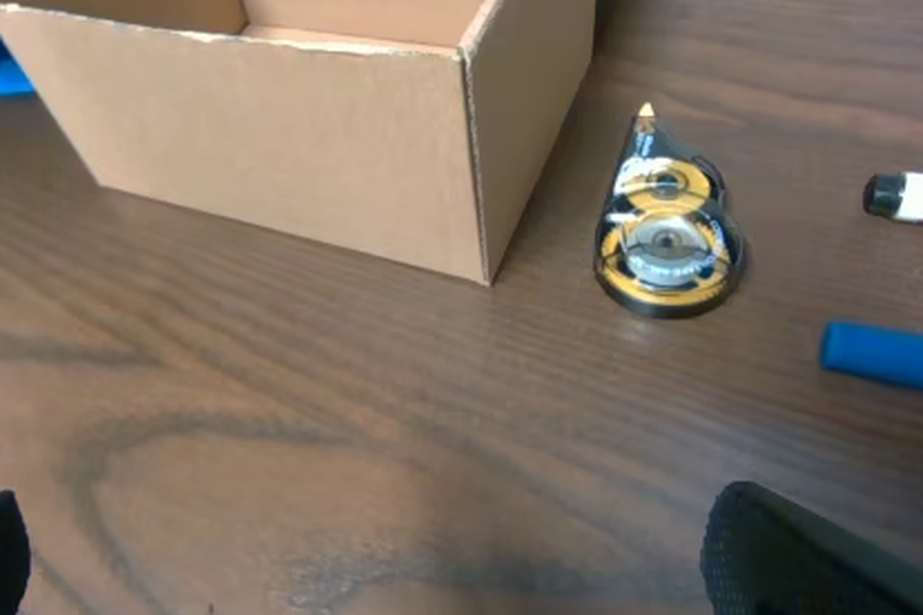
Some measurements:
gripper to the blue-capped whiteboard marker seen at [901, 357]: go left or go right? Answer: right
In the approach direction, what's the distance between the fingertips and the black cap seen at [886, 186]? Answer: 6.3 in
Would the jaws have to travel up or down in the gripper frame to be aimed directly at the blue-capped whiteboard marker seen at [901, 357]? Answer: down
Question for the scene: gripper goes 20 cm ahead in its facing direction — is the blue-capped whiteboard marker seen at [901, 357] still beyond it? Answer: no
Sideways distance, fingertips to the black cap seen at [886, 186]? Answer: 6.9 in right
